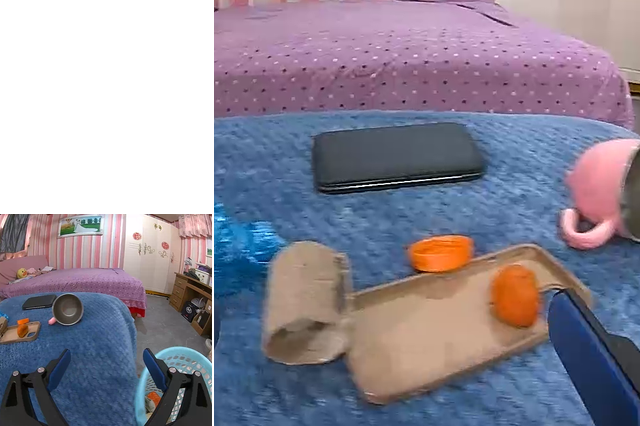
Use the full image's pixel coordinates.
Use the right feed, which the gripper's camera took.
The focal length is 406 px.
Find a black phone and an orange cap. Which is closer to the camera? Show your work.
Black phone: pixel (397, 157), depth ≈ 36.4 cm
Orange cap: pixel (440, 253), depth ≈ 25.1 cm
Compare the depths: 25.1 < 36.4
Answer: orange cap
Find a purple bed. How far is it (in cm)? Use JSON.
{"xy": [316, 61], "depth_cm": 95.9}
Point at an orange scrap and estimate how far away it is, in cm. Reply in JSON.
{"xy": [515, 292], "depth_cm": 20.6}
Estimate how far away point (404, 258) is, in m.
0.275
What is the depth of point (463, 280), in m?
0.250
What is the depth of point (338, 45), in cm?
101.8
